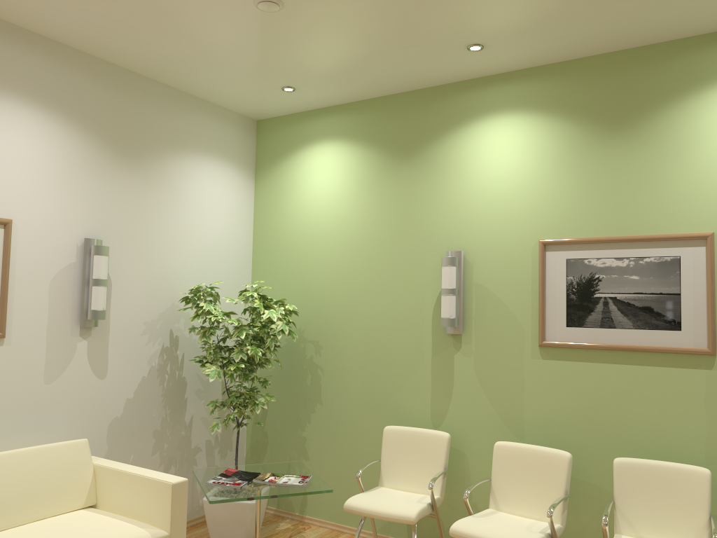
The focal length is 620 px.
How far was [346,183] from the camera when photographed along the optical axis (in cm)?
495

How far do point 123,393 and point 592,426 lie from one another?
10.2 feet

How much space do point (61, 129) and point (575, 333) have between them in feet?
11.5

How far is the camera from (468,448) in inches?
167

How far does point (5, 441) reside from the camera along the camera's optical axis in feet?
11.9

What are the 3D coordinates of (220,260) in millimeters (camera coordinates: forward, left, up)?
(5117, 1134, 66)

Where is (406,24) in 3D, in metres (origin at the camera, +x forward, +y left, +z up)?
(3.61, -0.28, 1.42)

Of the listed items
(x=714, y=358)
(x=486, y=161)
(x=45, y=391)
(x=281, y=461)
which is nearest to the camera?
(x=714, y=358)

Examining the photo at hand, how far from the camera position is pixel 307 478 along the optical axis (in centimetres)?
392

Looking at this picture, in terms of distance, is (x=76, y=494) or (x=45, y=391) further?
(x=45, y=391)

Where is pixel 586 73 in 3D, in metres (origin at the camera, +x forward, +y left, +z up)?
(3.99, -1.47, 1.26)

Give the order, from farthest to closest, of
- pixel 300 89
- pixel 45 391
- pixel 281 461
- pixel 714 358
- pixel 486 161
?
pixel 281 461 > pixel 300 89 > pixel 486 161 > pixel 45 391 > pixel 714 358

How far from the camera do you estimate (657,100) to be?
3750 mm

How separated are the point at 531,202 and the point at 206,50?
92.6 inches

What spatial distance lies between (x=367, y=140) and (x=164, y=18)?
1797mm

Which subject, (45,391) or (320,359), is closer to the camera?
(45,391)

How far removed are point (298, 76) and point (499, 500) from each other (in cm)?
315

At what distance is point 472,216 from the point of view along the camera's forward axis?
14.3 feet

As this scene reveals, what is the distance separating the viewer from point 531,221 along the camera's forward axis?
4.12 m

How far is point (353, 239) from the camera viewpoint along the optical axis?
16.0ft

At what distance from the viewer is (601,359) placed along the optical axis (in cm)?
382

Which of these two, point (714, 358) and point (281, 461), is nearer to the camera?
point (714, 358)

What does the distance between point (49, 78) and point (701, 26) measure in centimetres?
392
